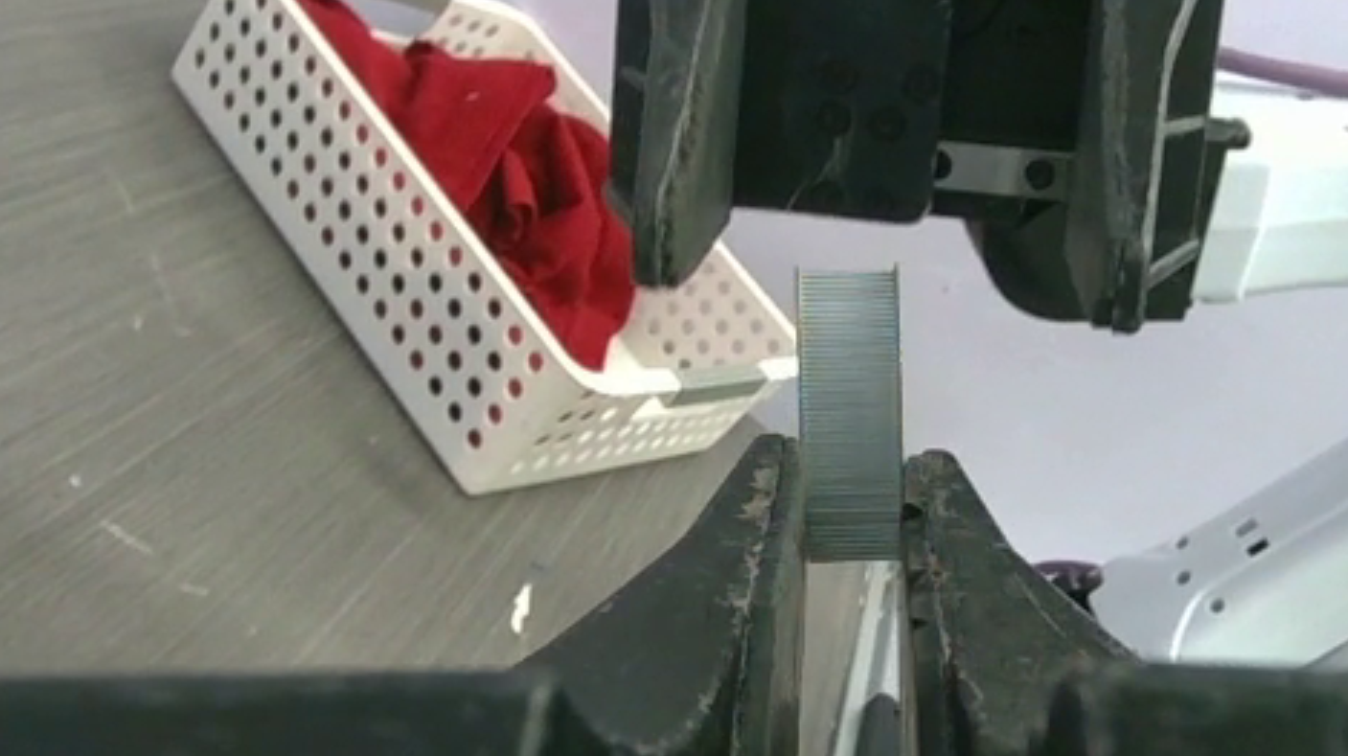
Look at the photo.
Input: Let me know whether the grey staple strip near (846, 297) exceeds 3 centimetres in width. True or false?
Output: false
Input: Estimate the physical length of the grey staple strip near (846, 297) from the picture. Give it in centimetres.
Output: around 3.5 centimetres
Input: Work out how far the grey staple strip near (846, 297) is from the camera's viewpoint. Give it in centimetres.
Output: around 15.5 centimetres
